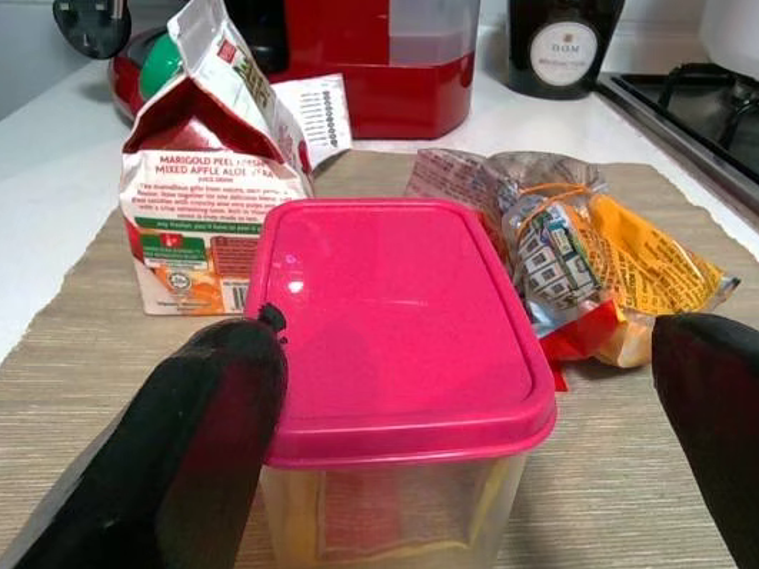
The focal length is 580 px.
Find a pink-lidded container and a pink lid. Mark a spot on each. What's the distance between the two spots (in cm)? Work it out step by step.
Pink-lidded container: at (419, 406), depth ≈ 11.0 cm
Pink lid: at (415, 359), depth ≈ 12.1 cm
Offset across the image ≈ 0.7 cm
Depth offset = 12.1 - 11.0 = 1.1 cm
Distance = √(offset across the image² + depth offset²) = √(0.7² + 1.1²) = 1.3 cm
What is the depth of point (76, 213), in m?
0.30
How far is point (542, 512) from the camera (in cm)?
16.5
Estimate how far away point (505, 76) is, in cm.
56.5
